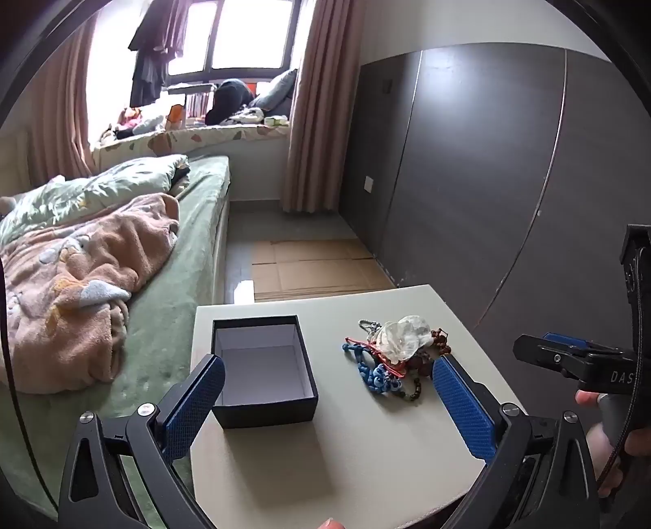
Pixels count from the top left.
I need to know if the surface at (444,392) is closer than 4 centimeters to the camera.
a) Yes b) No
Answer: b
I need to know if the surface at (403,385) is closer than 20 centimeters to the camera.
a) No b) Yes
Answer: a
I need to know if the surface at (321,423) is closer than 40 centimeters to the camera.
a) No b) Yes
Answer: b
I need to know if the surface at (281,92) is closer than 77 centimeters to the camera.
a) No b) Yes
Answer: a
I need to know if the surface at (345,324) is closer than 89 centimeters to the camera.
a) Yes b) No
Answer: a
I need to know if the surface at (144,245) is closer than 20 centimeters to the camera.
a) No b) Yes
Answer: a
